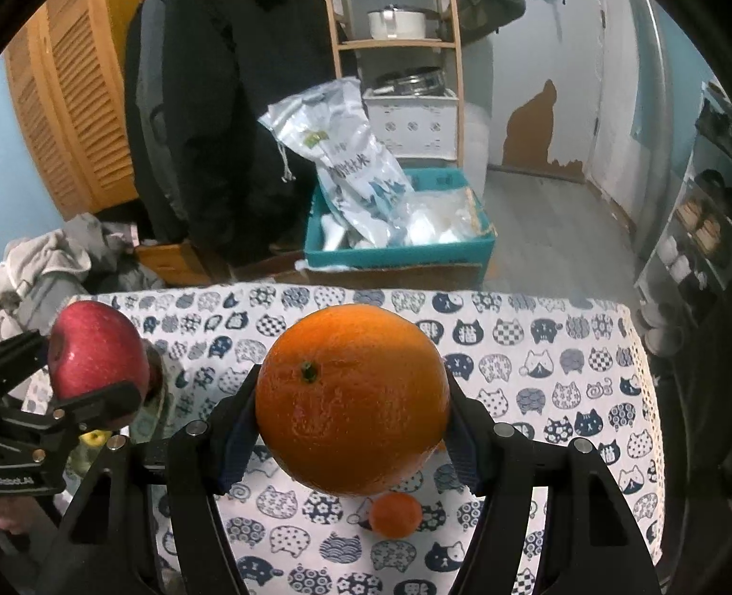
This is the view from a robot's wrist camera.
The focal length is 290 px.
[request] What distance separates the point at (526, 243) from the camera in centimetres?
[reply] 103 centimetres
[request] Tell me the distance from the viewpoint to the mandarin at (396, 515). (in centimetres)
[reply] 21 centimetres
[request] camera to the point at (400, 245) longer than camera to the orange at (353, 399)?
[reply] Yes
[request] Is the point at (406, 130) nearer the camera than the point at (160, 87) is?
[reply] No
